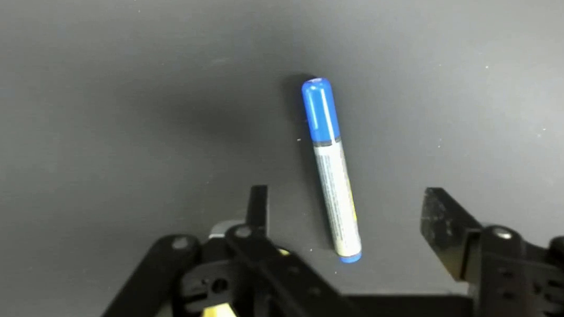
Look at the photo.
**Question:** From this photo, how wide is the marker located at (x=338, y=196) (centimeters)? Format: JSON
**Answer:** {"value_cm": 1.9}

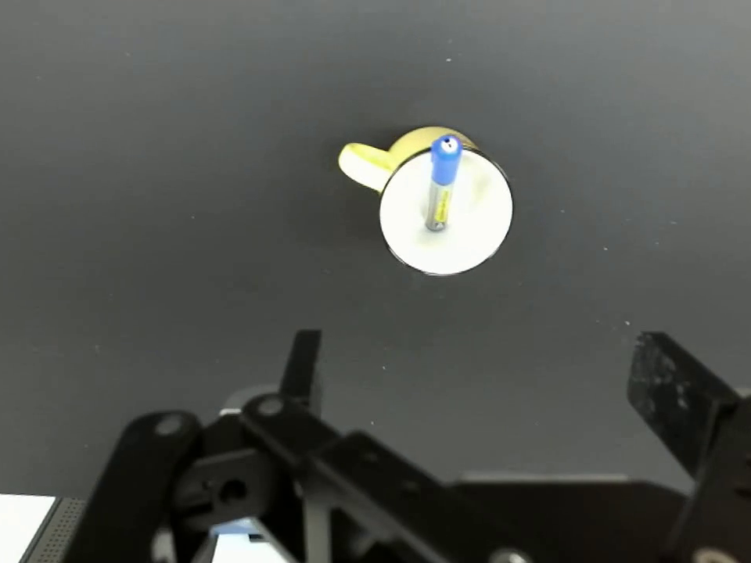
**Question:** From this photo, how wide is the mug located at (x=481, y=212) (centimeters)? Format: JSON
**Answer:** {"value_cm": 8.5}

